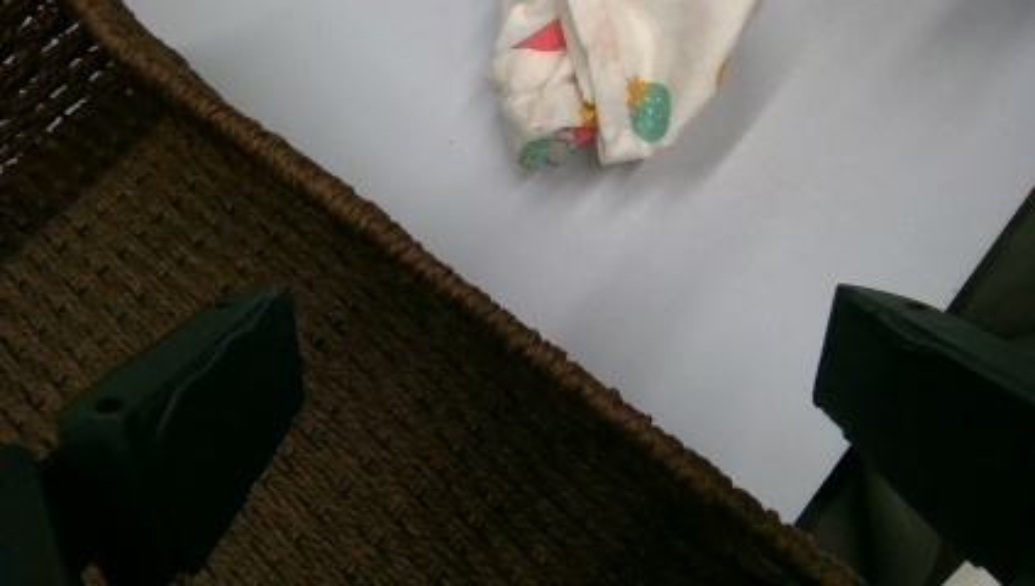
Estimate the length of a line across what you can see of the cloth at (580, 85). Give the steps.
True size ≈ 9.5 cm
Edge pixels: (494, 85), (718, 85)
Apparent size = 718 - 494 = 224 px
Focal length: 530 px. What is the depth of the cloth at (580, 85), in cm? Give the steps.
Distance = focal length · true size / apparent size = 530 · 9.5 / 224 = 22.5 cm
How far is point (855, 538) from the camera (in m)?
0.20
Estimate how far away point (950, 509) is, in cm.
6.7
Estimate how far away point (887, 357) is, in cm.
7.4
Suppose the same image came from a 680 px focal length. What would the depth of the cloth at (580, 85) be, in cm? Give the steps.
Distance = focal length · true size / apparent size = 680 · 9.5 / 224 = 28.8 cm
